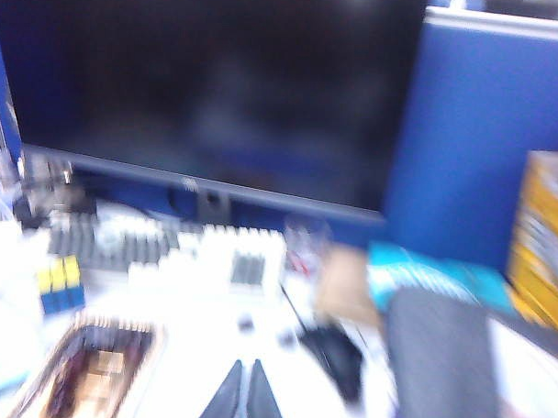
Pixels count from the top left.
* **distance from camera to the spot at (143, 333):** 0.60 m.
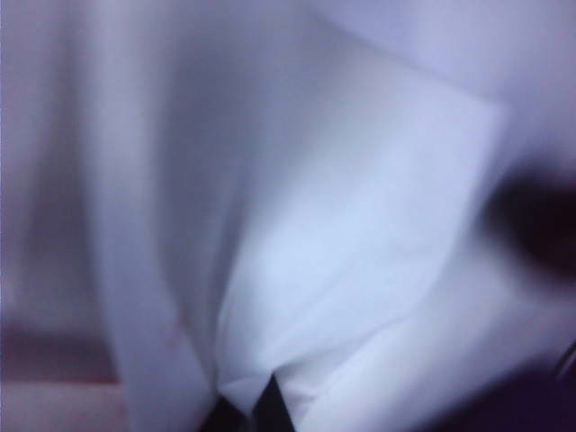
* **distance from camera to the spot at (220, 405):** 0.08 m.
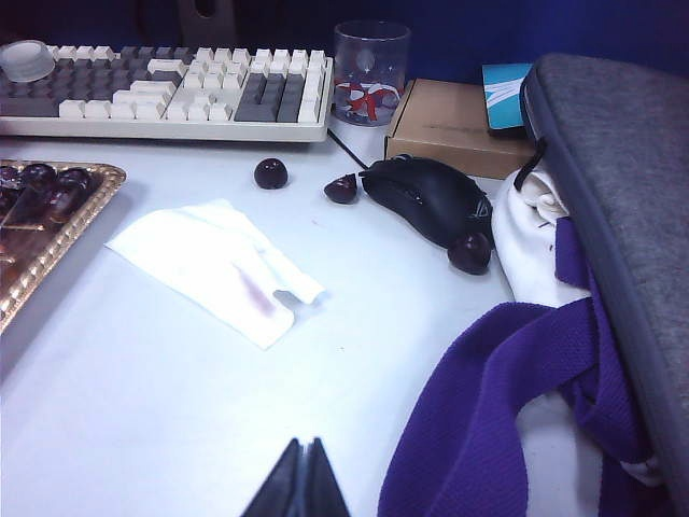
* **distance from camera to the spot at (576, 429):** 0.25 m.
